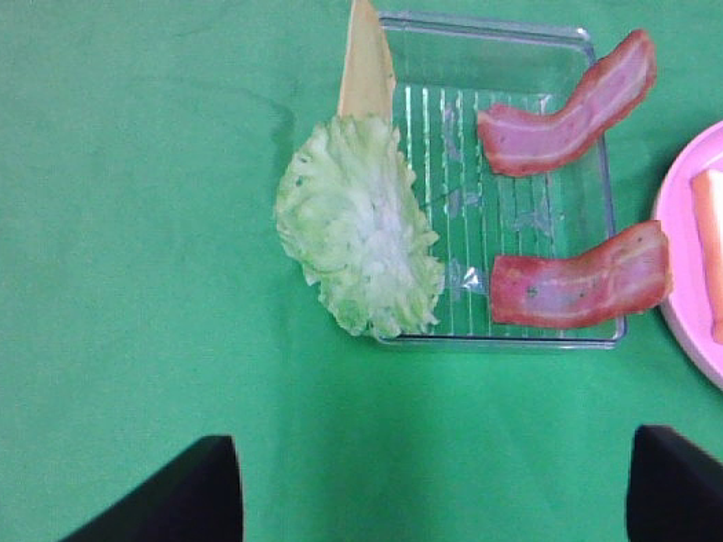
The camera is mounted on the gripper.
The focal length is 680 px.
To reach the lettuce, the hand has to go left.
The estimated depth of the lettuce from the camera is 13.0in.
